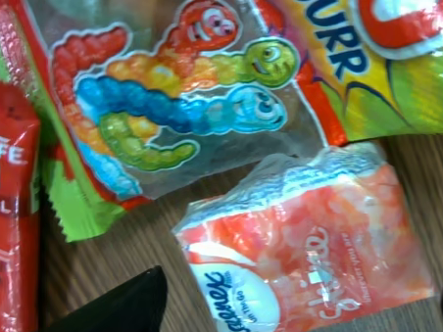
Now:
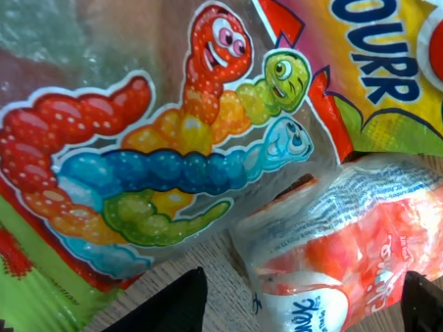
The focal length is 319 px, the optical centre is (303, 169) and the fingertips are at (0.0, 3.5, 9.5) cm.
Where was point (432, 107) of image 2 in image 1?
[380, 75]
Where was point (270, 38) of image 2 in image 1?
[261, 28]
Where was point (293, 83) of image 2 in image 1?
[279, 66]
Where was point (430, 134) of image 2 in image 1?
[385, 107]
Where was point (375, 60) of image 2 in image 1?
[331, 35]
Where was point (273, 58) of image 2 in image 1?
[263, 44]
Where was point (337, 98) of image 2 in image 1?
[322, 83]
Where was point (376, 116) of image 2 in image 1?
[348, 95]
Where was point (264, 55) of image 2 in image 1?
[252, 39]
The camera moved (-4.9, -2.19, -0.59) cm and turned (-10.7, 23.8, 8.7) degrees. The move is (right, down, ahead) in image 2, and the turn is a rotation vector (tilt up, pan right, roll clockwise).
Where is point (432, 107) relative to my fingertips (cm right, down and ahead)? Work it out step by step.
In image 1: (380, 75)
Lens distortion: small
Without the rotation = (380, 75) rotated by (10.7, -23.8, -8.7) degrees = (225, 4)
Parallax in x = 225 - 432 = -207 px
Pixels from centre = 225 - 303 = -78 px
Depth = (focal length * move right - pixels from centre * move ahead) / parallax = (319 * (-4.9) - (-78) * (-0.59)) / (-207) = (-1563.1 - 46.02) / (-207) = -1609.12 / (-207) = 7.8 cm
Right of the camera = (x - centre x) * depth / focal length = (432 - 303) * 7.8 / 319 = 3.2 cm
Down from the camera = (y - centre y) * depth / focal length = (107 - 169) * 7.8 / 319 = -1.5 cm
Offset = (right, down, depth) - fingertips = (3.2, -1.5, 7.8) - (0.0, 3.5, 9.5) = (3.2, -5.0, -1.7) cm
Would the fingertips close on that exact spot? no
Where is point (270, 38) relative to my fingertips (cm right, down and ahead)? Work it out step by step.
In image 1: (261, 28)
Lens distortion: small
Without the rotation = (261, 28) rotated by (10.7, -23.8, -8.7) degrees = (58, -65)
Parallax in x = 58 - 270 = -212 px
Pixels from centre = 58 - 303 = -245 px
Depth = (focal length * move right - pixels from centre * move ahead) / parallax = (319 * (-4.9) - (-245) * (-0.59)) / (-212) = (-1563.1 - 144.55) / (-212) = -1707.65 / (-212) = 8.1 cm
Right of the camera = (x - centre x) * depth / focal length = (270 - 303) * 8.1 / 319 = -0.8 cm
Down from the camera = (y - centre y) * depth / focal length = (38 - 169) * 8.1 / 319 = -3.3 cm
Offset = (right, down, depth) - fingertips = (-0.8, -3.3, 8.1) - (0.0, 3.5, 9.5) = (-0.8, -6.8, -1.4) cm
Would the fingertips close on that exact spot? no
